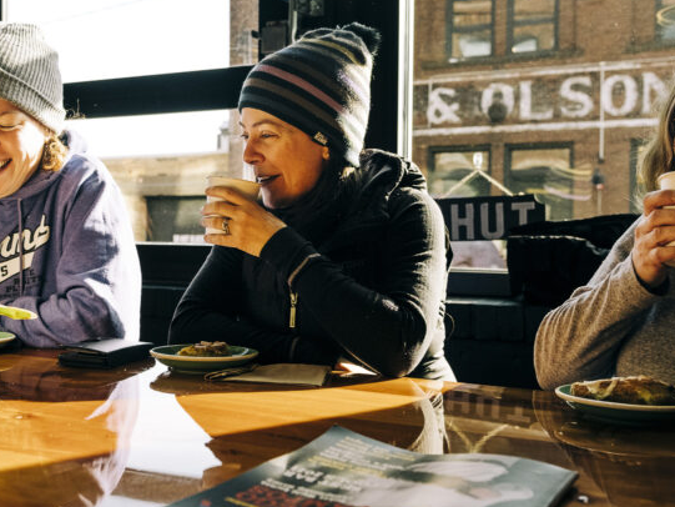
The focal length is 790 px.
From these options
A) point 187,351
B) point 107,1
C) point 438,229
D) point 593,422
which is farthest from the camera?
point 107,1

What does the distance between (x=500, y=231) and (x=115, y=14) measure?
6.05 ft

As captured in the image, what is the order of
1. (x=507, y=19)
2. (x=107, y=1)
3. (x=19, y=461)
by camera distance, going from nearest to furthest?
(x=19, y=461) → (x=107, y=1) → (x=507, y=19)

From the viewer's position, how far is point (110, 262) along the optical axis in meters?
1.81

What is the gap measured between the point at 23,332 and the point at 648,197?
124 cm

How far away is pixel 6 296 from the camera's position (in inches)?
74.6

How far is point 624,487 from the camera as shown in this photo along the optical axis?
2.52 ft

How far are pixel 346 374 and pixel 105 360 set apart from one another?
420 millimetres

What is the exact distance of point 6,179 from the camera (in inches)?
77.6

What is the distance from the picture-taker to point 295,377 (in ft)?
4.28

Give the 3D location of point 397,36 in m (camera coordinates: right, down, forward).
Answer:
(0.20, -0.73, 2.68)

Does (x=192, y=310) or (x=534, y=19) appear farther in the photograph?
(x=534, y=19)

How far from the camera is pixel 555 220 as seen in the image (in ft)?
8.07

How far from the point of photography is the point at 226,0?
2973 mm

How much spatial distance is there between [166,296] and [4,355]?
1.44 m

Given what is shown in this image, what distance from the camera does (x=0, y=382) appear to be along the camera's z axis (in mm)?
1213

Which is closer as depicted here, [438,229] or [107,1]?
[438,229]

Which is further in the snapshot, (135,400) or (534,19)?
(534,19)

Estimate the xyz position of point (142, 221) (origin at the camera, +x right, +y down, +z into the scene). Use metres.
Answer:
(-0.82, -0.13, 3.28)

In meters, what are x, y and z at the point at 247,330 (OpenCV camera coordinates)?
(-0.19, 0.16, 1.62)

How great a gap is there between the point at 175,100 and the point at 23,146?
118 cm

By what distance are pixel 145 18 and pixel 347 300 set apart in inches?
85.5

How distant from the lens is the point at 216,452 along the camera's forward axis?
0.85m
